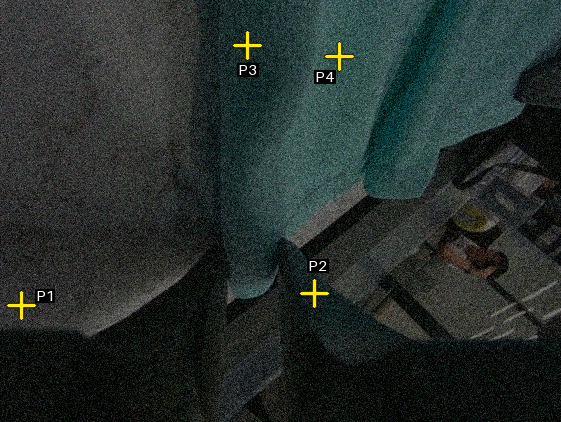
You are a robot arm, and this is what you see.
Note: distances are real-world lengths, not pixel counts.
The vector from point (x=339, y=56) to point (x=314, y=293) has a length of 2 in.
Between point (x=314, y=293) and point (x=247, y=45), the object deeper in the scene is point (x=314, y=293).
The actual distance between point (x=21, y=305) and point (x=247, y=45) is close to 3 in.
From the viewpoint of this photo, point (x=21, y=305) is 4 in away.
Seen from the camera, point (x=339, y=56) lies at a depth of 4 in.
